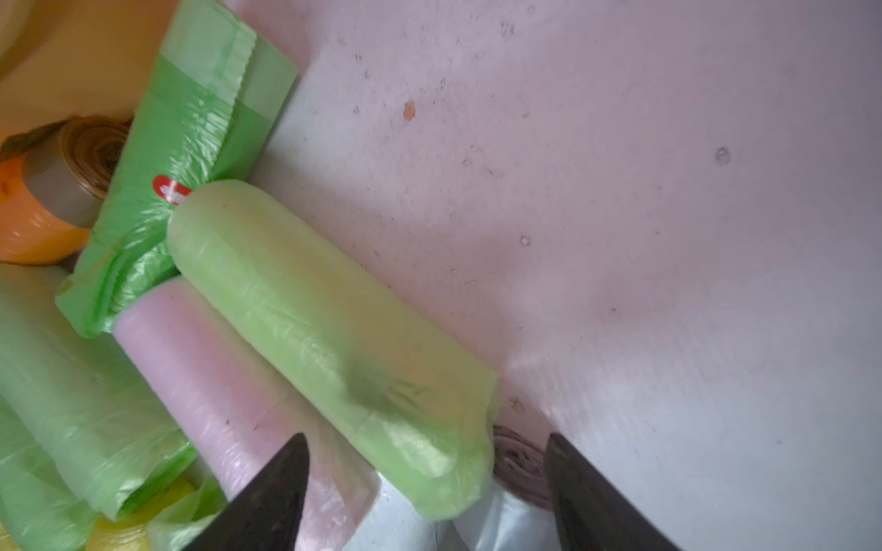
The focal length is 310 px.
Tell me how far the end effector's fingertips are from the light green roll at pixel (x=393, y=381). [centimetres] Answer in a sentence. The separation between the fingertips and the light green roll at pixel (x=393, y=381) measures 2.5cm.
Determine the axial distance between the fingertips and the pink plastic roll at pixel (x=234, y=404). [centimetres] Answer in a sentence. The approach depth from the fingertips to the pink plastic roll at pixel (x=234, y=404) is about 2.9cm.
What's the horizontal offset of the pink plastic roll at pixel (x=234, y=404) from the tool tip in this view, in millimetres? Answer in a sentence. Seen from the wrist camera, the pink plastic roll at pixel (x=234, y=404) is offset from the fingertips by 80mm to the left.
